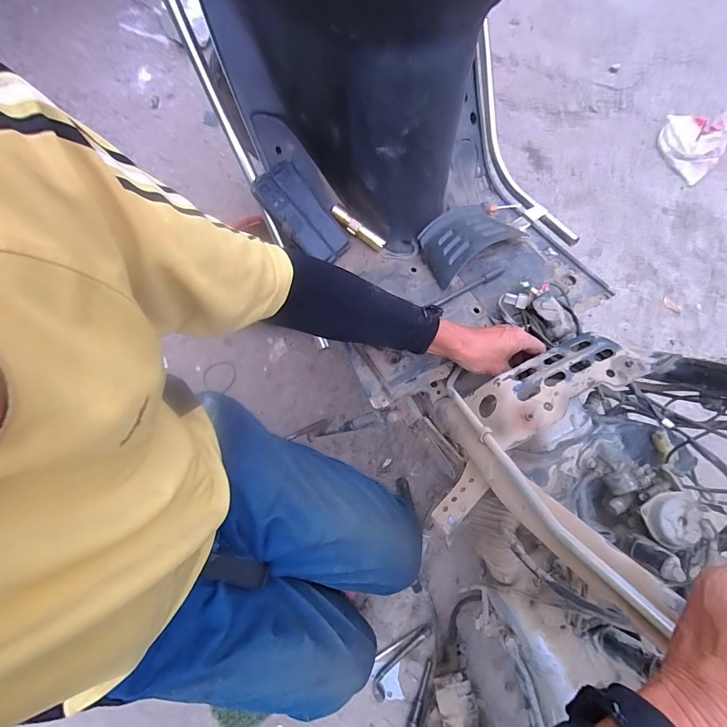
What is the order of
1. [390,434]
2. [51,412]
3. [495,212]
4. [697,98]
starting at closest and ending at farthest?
1. [51,412]
2. [495,212]
3. [390,434]
4. [697,98]

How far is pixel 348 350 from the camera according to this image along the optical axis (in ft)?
1.88

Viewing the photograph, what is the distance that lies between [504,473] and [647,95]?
1504 mm

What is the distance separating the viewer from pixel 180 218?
0.32 meters

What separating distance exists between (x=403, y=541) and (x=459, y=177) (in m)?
0.65

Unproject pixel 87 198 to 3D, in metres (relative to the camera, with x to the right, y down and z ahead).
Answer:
(-0.166, -0.098, 0.247)

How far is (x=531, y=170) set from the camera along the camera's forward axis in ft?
3.61

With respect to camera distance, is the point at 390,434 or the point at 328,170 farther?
the point at 390,434

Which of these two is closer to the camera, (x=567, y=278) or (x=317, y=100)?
(x=317, y=100)

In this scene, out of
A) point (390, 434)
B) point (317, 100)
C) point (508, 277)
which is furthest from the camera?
point (390, 434)

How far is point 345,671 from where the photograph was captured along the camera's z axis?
0.55m

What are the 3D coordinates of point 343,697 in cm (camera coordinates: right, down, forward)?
(-3.0, 51.6, 55.9)

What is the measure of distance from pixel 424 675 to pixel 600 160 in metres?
1.37

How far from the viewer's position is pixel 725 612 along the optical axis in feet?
0.59

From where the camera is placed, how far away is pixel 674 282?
974 millimetres

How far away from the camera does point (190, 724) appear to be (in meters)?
0.67

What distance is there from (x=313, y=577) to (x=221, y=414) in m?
0.28

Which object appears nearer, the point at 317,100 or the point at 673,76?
the point at 317,100

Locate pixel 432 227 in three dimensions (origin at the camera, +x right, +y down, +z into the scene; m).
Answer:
(0.119, -0.227, 0.656)

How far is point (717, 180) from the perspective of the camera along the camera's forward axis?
1089 mm

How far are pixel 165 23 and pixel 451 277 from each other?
1.28 m

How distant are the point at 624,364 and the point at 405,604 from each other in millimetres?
585

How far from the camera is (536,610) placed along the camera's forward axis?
1.425 feet
